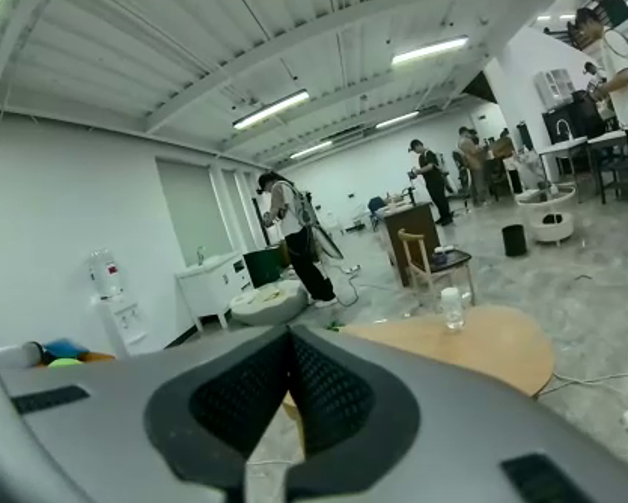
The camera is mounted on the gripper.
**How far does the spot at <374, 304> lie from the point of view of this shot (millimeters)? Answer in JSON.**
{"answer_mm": 2205}

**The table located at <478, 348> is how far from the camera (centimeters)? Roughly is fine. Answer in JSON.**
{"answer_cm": 68}

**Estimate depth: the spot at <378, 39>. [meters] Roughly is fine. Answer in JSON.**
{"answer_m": 2.20}

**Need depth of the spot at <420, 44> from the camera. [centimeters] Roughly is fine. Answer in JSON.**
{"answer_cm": 245}

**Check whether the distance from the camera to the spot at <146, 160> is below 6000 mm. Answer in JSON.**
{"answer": true}

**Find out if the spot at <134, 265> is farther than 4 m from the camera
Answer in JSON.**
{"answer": false}

